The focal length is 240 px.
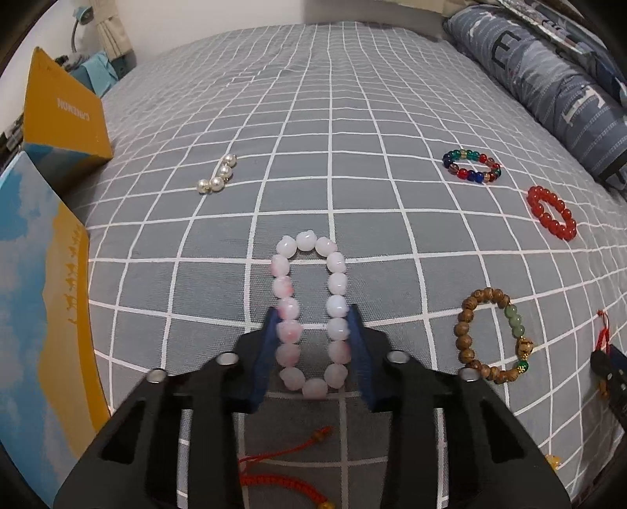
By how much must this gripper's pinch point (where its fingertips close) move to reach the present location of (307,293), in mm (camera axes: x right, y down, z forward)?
(-2, -15, -2)

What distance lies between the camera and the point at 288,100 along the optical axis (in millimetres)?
281

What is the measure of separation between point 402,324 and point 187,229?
0.153 meters

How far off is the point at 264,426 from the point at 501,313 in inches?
5.99

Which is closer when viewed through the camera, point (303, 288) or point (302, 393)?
point (302, 393)

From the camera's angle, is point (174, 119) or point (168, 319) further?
point (174, 119)

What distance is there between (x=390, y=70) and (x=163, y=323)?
1.970 ft

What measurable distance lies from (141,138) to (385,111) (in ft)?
1.168

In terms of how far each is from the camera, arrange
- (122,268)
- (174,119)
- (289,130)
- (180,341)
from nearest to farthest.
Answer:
(180,341)
(122,268)
(289,130)
(174,119)

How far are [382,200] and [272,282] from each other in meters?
0.095

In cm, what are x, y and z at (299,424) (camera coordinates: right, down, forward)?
(-0.6, 8.0, 9.5)

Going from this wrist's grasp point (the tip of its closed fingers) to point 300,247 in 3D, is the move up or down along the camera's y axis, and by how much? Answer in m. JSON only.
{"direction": "up", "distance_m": 0.040}

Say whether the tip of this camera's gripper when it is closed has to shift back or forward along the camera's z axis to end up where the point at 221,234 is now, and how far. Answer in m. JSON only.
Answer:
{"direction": "forward", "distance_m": 0.021}

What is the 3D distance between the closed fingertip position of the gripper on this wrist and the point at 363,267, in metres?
0.042

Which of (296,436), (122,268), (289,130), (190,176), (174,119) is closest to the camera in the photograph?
(296,436)

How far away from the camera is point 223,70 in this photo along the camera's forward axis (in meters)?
0.441

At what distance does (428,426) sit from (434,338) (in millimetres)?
76

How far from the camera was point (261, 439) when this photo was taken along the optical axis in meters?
0.091

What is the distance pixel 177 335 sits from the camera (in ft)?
0.387

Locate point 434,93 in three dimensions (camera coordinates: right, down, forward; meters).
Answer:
(0.227, -0.303, 0.327)

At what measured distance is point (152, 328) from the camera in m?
0.119

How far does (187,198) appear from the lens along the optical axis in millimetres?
175

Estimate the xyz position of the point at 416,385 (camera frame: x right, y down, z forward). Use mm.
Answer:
(32, 39, 62)

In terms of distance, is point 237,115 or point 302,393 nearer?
point 302,393

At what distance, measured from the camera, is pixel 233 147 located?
21.3cm

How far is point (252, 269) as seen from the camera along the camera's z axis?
0.137 meters

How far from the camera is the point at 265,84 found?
0.337 meters
